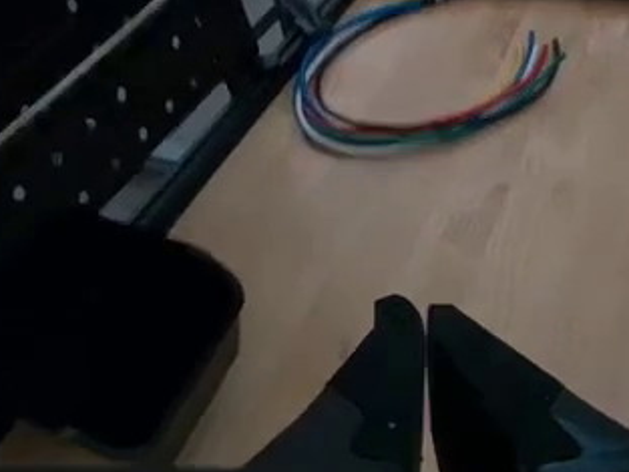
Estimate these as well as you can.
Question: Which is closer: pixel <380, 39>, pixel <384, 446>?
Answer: pixel <384, 446>

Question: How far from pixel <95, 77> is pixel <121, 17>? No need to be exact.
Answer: 0.04 meters

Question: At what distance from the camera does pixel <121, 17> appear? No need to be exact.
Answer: 0.42 meters

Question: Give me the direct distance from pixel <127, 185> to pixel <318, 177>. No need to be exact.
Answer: 0.14 meters

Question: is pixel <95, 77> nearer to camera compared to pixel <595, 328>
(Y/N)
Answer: N

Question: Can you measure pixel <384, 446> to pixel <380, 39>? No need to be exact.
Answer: 0.56 meters

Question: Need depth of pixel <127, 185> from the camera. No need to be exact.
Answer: 0.47 meters

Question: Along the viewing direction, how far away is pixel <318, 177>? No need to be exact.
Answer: 0.47 meters

